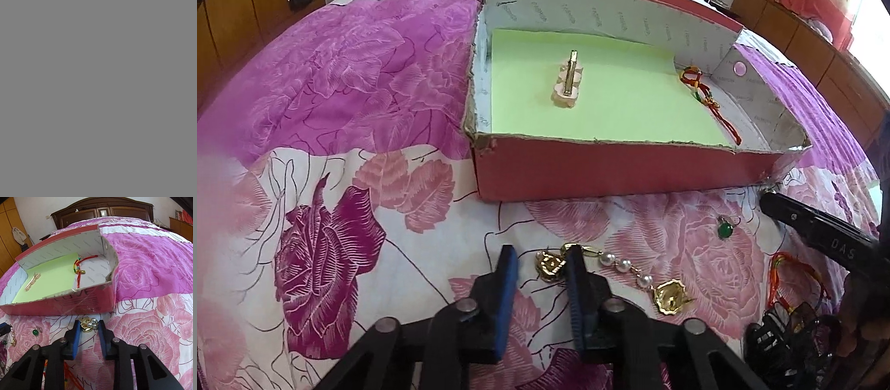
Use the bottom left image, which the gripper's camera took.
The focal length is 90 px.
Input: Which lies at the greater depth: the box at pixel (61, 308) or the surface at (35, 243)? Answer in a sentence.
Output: Of the box at pixel (61, 308) and the surface at (35, 243), the more distant from the viewpoint is the surface at (35, 243).
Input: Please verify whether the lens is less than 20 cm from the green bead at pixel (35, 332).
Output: Yes.
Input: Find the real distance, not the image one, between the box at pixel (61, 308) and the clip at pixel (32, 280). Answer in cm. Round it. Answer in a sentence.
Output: The straight-line distance between the box at pixel (61, 308) and the clip at pixel (32, 280) is 17 cm.
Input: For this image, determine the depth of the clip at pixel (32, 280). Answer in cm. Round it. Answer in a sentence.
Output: The clip at pixel (32, 280) appears at a camera distance of 20 cm.
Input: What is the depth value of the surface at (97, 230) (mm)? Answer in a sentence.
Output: The surface at (97, 230) lies at roughly 161 mm from the camera.
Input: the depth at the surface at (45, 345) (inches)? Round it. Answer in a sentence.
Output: The surface at (45, 345) is at a depth of 4 in.
